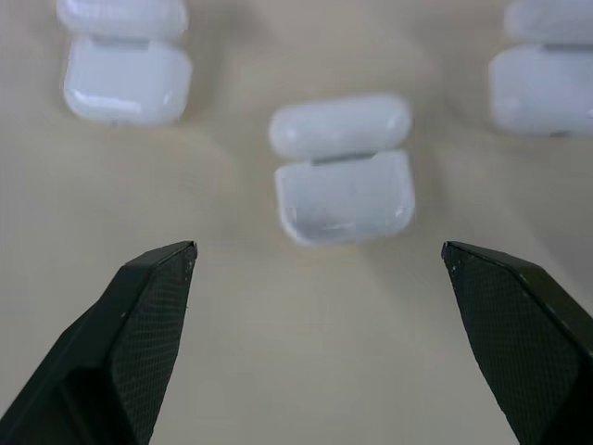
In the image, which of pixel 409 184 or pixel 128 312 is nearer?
pixel 128 312

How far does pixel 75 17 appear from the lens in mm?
138

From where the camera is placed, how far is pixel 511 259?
7.9 centimetres

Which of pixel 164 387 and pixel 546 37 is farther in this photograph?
pixel 546 37

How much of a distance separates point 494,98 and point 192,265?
133mm

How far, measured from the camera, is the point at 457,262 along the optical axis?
0.312 feet

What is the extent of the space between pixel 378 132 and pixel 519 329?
8.0 centimetres

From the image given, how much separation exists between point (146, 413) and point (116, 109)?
0.398 feet

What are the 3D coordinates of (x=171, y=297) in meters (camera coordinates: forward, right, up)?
(0.082, -0.028, -0.017)

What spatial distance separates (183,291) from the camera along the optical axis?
0.300 feet

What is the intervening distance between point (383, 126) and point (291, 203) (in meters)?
0.04

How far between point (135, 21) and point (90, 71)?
0.088 feet

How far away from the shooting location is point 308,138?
0.13 metres

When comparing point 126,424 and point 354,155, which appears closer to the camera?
point 126,424

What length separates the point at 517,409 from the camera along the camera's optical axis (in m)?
0.07

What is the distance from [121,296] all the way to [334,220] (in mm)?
79

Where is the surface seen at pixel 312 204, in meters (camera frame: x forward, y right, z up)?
(0.130, 0.006, 0.007)

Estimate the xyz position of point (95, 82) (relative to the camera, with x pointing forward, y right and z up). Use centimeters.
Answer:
(14.3, -7.9, 5.6)

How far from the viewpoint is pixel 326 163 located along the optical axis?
0.13 metres

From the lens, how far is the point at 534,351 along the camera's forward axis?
0.07 meters

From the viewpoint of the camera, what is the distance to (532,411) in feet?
0.21
